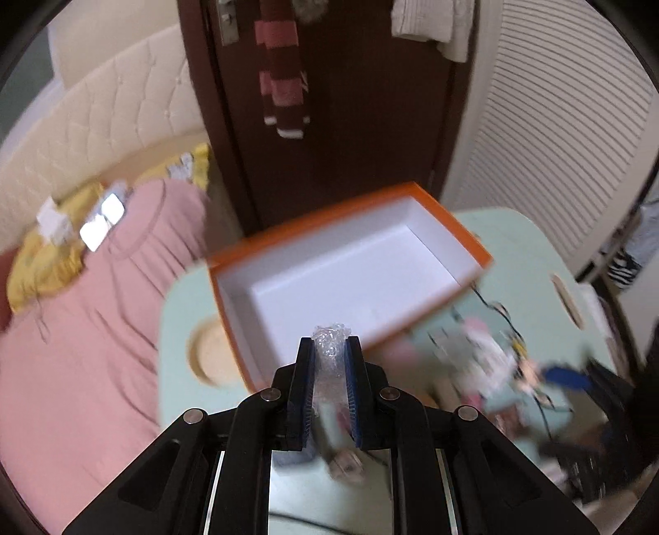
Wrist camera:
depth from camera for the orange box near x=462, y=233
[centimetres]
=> Depth: 23.1 cm.
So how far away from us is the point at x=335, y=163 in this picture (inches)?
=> Its depth is about 30.0 in.
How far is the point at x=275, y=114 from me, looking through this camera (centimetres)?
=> Looks like 51.0 cm.
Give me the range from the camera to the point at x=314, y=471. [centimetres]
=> About 17.2 cm.
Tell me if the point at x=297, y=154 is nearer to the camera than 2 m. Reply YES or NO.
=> YES
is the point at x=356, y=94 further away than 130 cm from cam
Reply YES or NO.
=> NO
